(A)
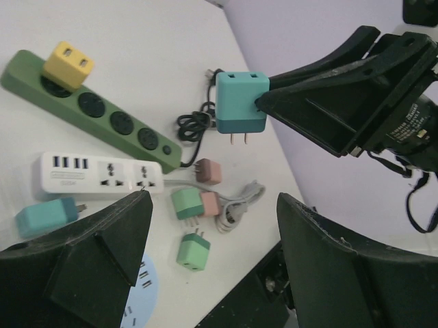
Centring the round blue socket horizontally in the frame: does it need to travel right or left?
right

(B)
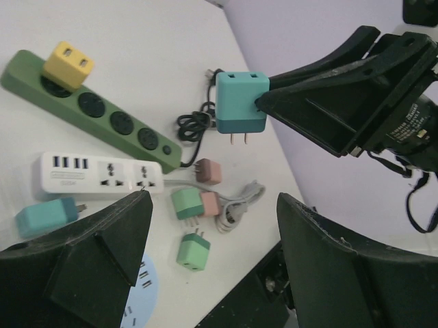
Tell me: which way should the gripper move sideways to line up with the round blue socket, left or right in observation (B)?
left

